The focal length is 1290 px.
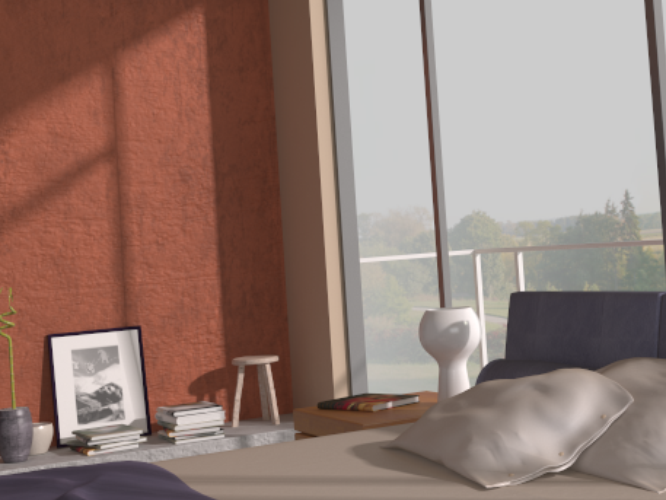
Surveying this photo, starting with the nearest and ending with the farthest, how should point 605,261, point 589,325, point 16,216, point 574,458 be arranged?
1. point 574,458
2. point 589,325
3. point 16,216
4. point 605,261

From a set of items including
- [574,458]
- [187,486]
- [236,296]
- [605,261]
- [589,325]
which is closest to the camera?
[574,458]

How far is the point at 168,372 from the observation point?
22.7ft

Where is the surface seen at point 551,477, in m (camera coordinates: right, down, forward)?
(0.52, 0.54, 3.09)

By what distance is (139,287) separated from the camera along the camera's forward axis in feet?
22.5

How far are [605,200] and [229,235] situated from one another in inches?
658

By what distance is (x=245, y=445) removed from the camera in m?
6.46

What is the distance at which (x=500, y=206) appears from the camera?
2338 centimetres

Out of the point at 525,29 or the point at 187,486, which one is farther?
the point at 525,29

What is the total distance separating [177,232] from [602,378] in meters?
3.99

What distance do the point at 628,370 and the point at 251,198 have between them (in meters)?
4.01

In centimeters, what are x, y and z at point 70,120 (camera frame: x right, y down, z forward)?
(-132, -66, 675)

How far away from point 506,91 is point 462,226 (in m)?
2.61

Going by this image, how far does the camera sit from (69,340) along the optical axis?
22.0 feet

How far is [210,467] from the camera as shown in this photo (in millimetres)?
3716

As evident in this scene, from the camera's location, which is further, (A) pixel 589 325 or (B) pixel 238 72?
(B) pixel 238 72

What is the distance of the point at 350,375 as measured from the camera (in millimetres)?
6664

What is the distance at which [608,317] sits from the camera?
3.83m

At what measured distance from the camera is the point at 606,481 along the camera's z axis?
9.75 ft

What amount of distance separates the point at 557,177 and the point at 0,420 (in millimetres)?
17870

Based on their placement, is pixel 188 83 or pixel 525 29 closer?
pixel 188 83

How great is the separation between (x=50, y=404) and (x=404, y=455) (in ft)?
11.4

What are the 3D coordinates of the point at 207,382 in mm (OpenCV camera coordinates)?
(-647, 691, 6998)
